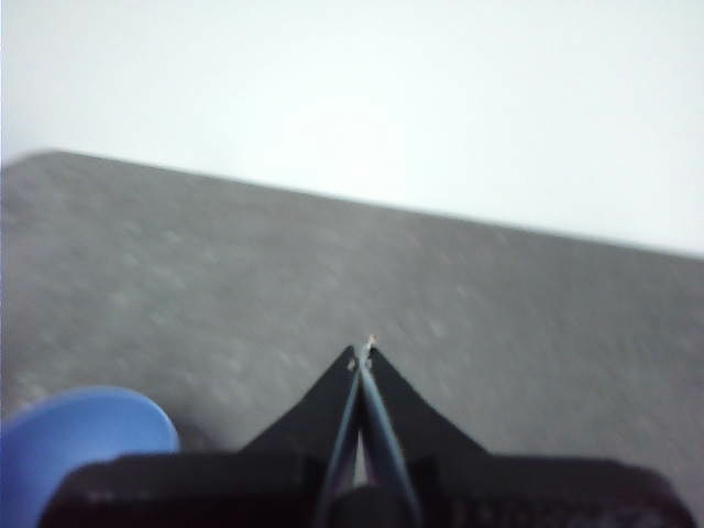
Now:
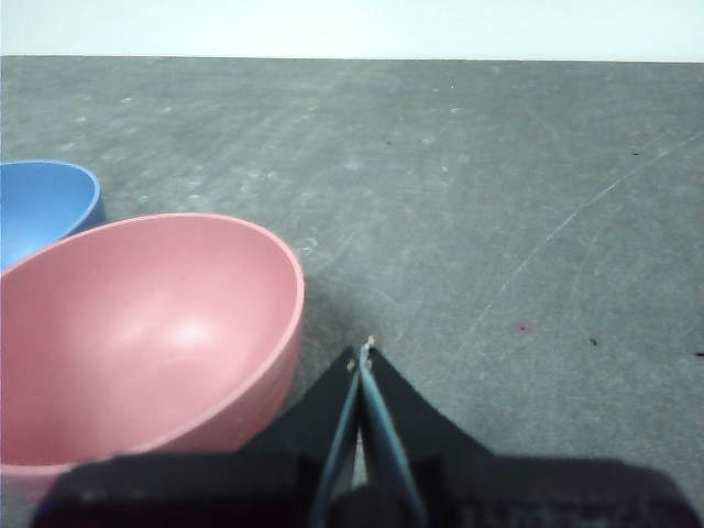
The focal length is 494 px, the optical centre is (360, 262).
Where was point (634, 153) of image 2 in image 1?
[614, 379]
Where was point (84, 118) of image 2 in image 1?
[135, 258]
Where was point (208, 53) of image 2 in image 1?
[246, 178]
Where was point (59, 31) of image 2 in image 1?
[109, 138]
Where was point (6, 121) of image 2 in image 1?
[62, 251]
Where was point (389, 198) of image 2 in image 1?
hidden
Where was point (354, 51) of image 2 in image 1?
[378, 198]
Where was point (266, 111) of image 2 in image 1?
[299, 271]
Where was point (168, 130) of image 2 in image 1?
[212, 287]
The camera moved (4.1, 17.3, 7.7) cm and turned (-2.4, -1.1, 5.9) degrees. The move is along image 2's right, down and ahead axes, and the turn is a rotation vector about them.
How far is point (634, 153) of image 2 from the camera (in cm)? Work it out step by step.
Match in image 1: (614, 379)
Lens distortion: small
Corrected for the turn = (614, 379) rotated by (2.4, 1.1, -5.9) degrees = (634, 331)
Disparity in y = 331 − 153 = 178 px
Pixels from centre = 331 − 262 = 69 px
Depth = (focal length × move down − pixels from centre × move ahead) ÷ disparity = (494 × 17.3 − 69 × 7.7) ÷ 178 = (8546.2 − 531.3) ÷ 178 = 8014.9 ÷ 178 = 45.0 cm
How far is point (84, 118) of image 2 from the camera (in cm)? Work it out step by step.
Match in image 1: (135, 258)
Lens distortion: small
Corrected for the turn = (135, 258) rotated by (2.4, 1.1, -5.9) degrees = (146, 260)
Disparity in y = 260 − 118 = 142 px
Pixels from centre = 260 − 262 = -2 px
Depth = (focal length × move down − pixels from centre × move ahead) ÷ disparity = (494 × 17.3 − (-2) × 7.7) ÷ 142 = (8546.2 − (-15.4)) ÷ 142 = 8561.6 ÷ 142 = 60.3 cm
